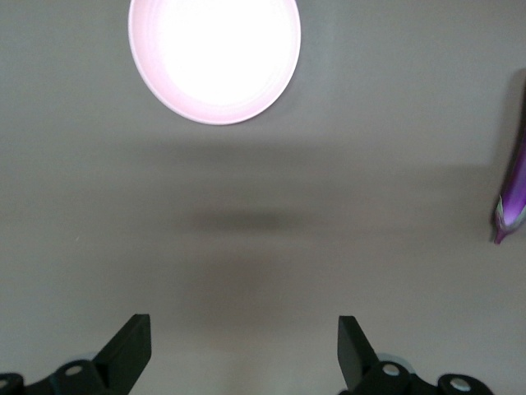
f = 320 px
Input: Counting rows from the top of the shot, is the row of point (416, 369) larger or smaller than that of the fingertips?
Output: larger
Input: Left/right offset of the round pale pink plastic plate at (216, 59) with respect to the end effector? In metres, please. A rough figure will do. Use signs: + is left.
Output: 0.05
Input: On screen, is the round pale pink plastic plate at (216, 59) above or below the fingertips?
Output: above
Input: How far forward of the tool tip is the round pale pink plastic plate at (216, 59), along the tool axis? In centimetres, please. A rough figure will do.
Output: 25
